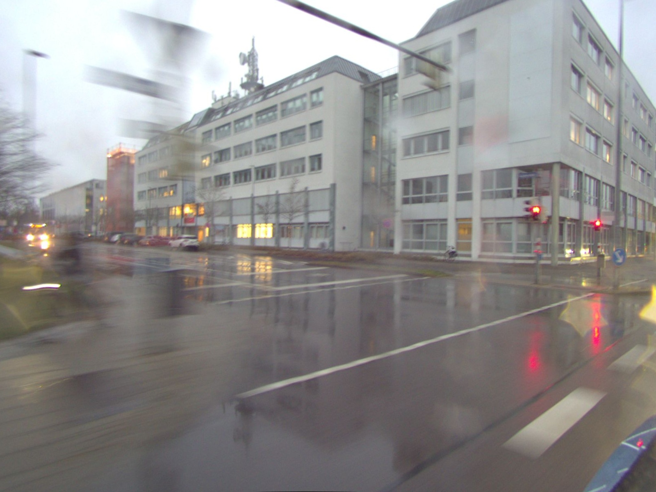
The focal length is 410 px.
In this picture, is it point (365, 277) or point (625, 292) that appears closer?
point (625, 292)

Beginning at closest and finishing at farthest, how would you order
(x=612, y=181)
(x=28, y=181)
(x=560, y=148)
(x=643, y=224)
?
(x=28, y=181) < (x=560, y=148) < (x=612, y=181) < (x=643, y=224)

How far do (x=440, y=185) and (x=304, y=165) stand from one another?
19.7 meters

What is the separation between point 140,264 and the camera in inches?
875

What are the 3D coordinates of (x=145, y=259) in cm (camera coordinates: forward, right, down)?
(2636, -1207, 85)

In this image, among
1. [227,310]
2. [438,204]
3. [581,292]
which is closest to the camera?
[227,310]

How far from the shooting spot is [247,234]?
54629 mm

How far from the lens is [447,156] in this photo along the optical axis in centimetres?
3369

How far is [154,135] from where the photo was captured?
5.62 metres

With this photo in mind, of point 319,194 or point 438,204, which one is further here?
point 319,194

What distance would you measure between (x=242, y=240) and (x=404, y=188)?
88.4 feet

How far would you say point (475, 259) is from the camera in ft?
104

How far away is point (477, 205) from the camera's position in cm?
3190

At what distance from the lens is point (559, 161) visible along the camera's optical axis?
28.0 metres

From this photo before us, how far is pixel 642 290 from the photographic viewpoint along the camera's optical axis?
1311cm

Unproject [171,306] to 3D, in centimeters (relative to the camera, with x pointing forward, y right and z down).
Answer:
(911, -357, 134)

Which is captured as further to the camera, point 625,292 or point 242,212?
point 242,212

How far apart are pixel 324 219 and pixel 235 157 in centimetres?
2023

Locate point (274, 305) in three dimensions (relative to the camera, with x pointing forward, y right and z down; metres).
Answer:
(9.66, -1.29, 1.36)

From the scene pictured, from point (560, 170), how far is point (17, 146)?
31906 mm

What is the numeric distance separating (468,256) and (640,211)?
2812cm

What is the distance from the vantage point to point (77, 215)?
20.7ft

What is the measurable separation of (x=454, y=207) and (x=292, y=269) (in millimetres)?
18153
